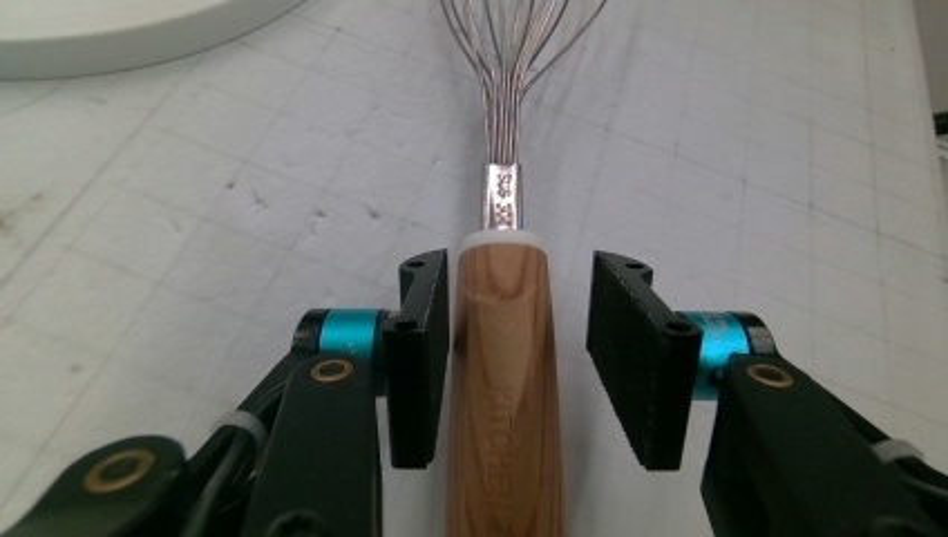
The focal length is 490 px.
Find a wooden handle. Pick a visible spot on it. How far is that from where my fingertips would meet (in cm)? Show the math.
Where the fingertips would meet: at (515, 300), depth ≈ 11.4 cm
Wooden handle: at (504, 470), depth ≈ 8.0 cm
Forward = object depth - fingertip depth = 8.0 - 11.4 = -3.4 cm
Right of the fingertips ≈ -0.5 cm
Down from the fingertips ≈ 2.6 cm
Distance = sqrt(forward^2 + right^2 + down^2) = sqrt((-3.4)^2 + (-0.5)^2 + 2.6^2) = 4.3 cm
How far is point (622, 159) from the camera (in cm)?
15.6
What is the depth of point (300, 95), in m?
0.15
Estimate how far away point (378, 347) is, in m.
0.07
